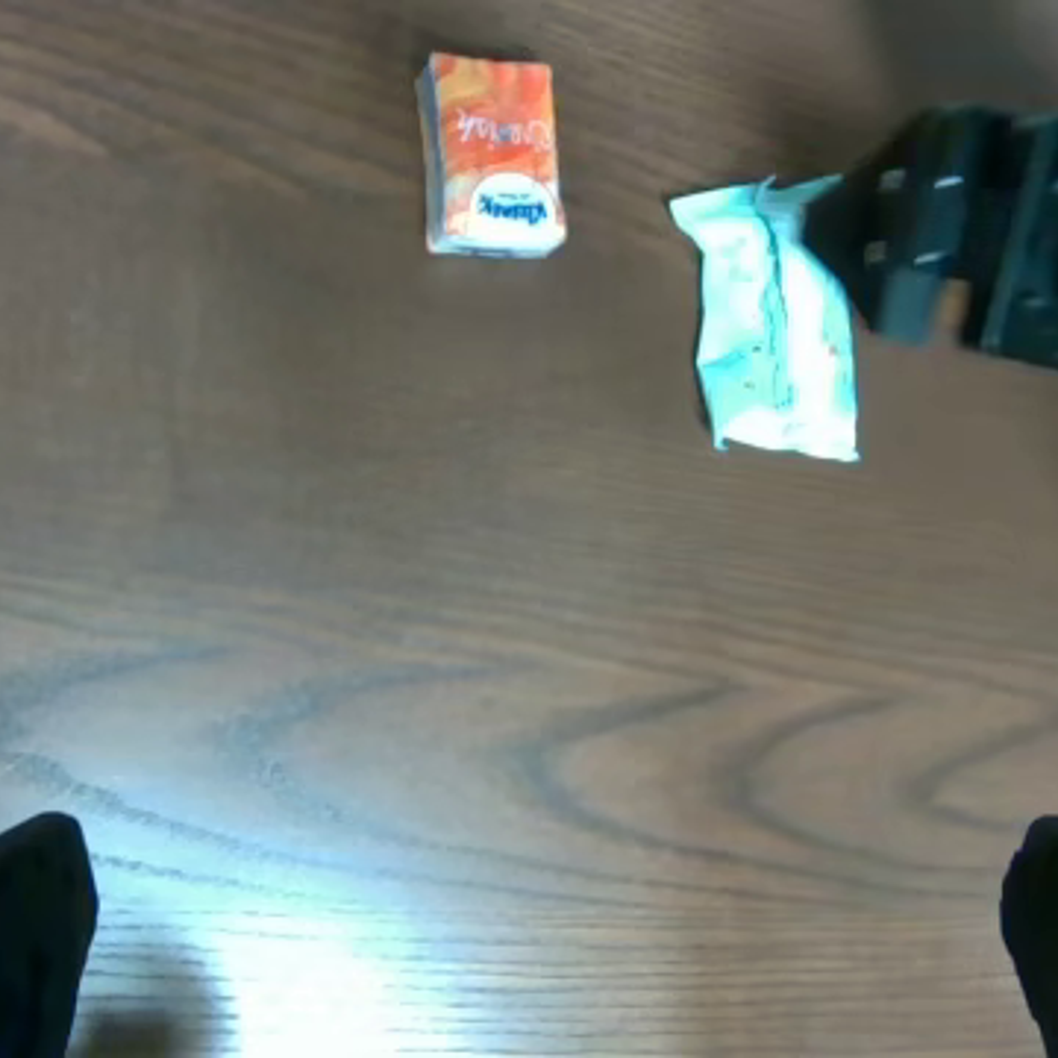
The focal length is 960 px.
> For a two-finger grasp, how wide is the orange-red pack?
50 millimeters
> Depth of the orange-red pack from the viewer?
372 millimeters
